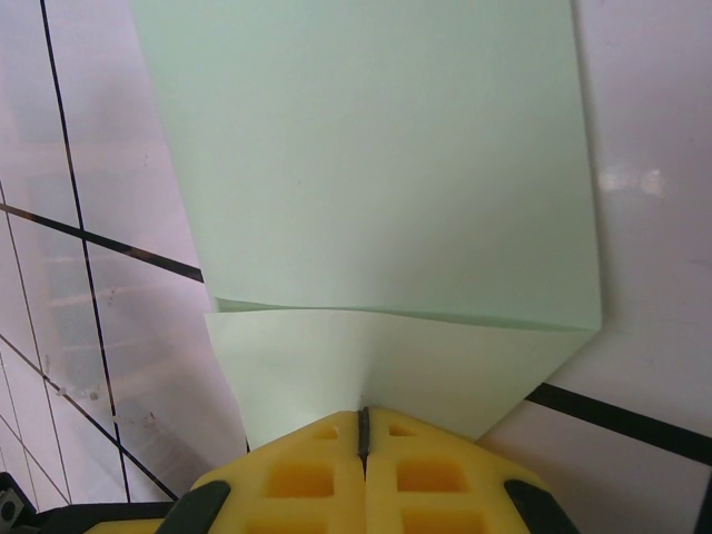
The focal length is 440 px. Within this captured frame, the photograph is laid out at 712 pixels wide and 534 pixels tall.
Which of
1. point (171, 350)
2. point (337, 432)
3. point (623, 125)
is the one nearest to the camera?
point (623, 125)

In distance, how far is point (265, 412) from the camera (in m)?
0.119

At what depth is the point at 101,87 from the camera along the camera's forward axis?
0.445ft

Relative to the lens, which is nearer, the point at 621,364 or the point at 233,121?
the point at 621,364

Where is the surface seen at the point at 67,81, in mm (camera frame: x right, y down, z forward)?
(-99, -65, 150)

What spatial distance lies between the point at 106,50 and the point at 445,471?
0.144 metres

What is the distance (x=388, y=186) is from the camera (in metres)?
0.078

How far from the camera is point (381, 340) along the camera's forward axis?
0.087 metres

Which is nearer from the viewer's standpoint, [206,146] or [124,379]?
[206,146]

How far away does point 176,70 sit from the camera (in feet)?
0.359

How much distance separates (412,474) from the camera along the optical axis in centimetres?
7.1

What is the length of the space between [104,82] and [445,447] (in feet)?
0.463

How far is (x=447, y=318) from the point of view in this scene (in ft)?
0.251

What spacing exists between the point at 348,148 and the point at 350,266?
23 mm

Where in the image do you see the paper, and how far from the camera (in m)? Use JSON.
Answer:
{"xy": [367, 167], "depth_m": 0.080}

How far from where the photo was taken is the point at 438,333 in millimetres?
78

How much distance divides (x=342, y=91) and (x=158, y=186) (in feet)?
0.241

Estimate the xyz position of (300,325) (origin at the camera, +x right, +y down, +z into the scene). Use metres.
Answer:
(-0.013, 0.012, 0.101)
